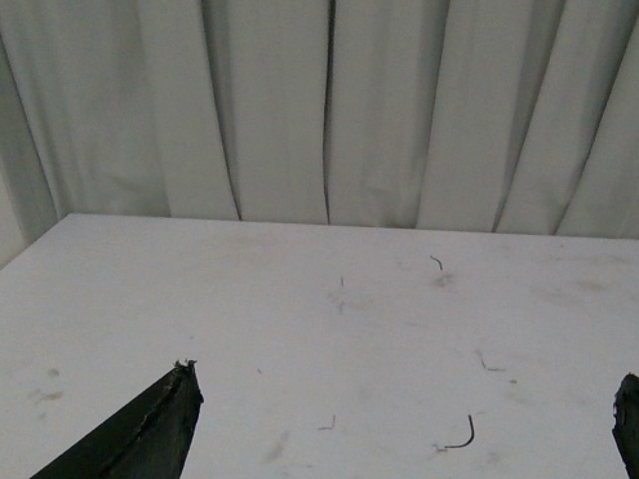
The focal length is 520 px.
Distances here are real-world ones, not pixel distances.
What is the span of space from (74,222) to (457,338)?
53.6cm

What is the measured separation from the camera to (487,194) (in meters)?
0.658

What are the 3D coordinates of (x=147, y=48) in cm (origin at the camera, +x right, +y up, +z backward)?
(-18.6, 20.8, -58.1)

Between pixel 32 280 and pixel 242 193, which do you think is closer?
pixel 32 280

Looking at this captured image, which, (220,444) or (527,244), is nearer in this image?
(220,444)

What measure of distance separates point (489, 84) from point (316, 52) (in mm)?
195

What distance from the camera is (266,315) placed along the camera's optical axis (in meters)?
0.538

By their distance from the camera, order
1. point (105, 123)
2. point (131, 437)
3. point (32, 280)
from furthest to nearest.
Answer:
point (105, 123)
point (32, 280)
point (131, 437)

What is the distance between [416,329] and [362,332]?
56 millimetres

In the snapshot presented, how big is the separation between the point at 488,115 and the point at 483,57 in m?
0.068

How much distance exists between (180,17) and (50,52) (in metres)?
0.162

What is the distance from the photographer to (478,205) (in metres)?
0.672

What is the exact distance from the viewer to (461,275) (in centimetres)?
60.6

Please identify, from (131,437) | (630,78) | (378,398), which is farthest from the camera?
(630,78)

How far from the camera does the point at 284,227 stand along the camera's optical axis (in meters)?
0.710

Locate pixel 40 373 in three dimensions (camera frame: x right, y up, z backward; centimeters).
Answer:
(-24.6, -11.9, -46.6)

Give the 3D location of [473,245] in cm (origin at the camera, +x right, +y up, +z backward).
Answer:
(20.3, -0.9, -67.0)

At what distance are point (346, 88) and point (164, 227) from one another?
1.015 ft

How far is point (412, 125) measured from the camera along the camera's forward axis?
2.019ft

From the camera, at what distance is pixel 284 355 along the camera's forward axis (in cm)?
48.3

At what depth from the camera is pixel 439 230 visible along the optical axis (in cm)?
70.6

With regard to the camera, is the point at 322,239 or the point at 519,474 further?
the point at 322,239

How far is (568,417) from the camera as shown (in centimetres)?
41.3
